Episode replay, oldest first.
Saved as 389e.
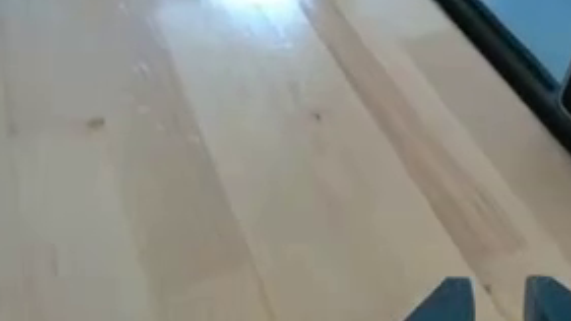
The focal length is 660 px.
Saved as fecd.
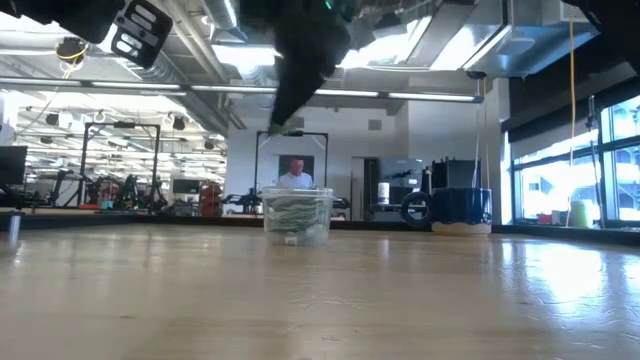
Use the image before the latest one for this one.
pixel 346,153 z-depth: 37.5 cm
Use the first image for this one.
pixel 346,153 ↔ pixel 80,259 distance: 14.6 cm
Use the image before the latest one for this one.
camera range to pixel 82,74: 43.5 cm
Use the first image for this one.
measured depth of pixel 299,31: 46.0 cm
